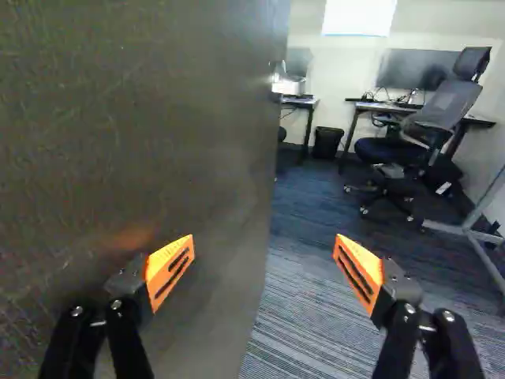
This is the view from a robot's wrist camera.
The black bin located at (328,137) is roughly 32 centimeters across.
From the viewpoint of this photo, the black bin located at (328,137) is 249 centimeters away.
